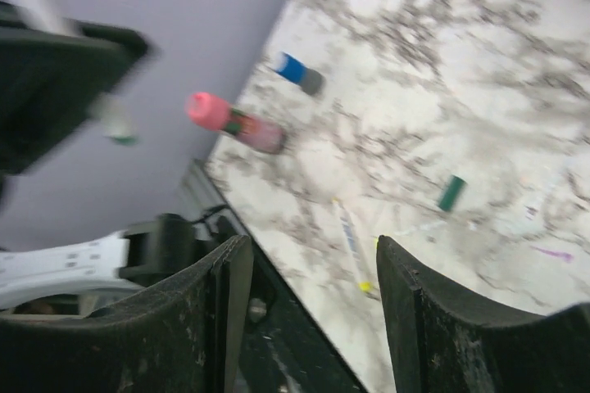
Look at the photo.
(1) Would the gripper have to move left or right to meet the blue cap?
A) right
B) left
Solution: B) left
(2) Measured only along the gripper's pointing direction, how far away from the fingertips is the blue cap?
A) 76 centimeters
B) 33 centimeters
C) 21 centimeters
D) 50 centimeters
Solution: B) 33 centimeters
